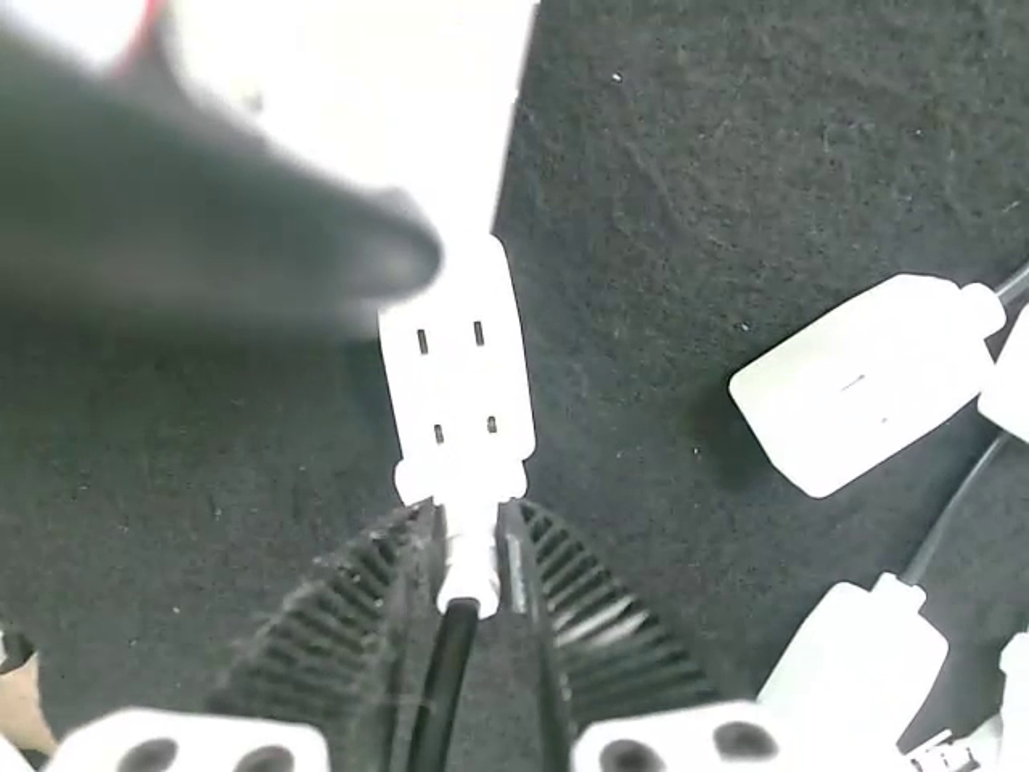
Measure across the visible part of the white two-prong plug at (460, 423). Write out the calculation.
Actual size: about 6.7 cm
Edge pixels: (443, 259), (482, 617)
Size in the image = sqrt((482 - 443)^2 + (617 - 259)^2) = 360 px
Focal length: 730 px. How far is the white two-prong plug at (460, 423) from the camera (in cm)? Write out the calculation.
Depth = focal length * actual size / size in the image = 730 * 6.7 / 360 = 13.6 cm
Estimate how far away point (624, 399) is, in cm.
17.9
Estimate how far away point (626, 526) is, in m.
0.195
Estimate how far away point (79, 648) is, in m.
0.201
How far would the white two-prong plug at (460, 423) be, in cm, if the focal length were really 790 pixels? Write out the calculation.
Depth = focal length * actual size / size in the image = 790 * 6.7 / 360 = 14.7 cm
